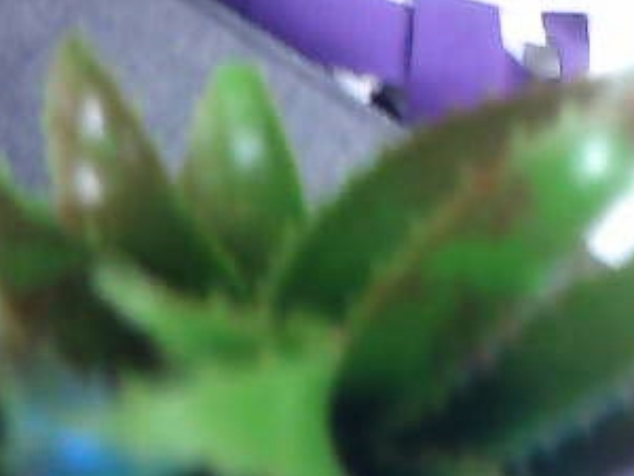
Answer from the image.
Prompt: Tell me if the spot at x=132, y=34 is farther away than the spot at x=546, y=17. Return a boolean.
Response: False

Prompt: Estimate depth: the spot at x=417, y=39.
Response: About 31.5 centimeters

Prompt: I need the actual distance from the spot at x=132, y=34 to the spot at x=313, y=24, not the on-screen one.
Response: About 5.6 centimeters

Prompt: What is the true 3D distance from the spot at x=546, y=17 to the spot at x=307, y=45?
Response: About 10.3 centimeters

